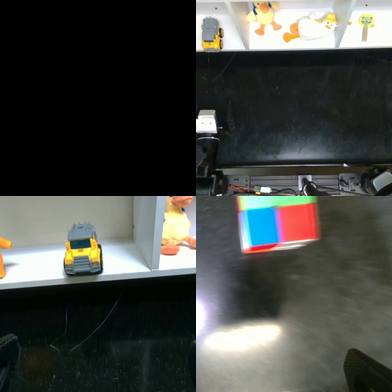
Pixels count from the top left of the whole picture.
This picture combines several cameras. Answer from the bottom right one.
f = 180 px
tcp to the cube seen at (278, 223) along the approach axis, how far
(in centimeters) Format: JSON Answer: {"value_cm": 5.3}
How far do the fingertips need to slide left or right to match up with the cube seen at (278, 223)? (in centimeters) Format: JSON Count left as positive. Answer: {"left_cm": -0.4}
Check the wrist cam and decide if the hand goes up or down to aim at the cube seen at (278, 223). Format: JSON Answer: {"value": "up"}
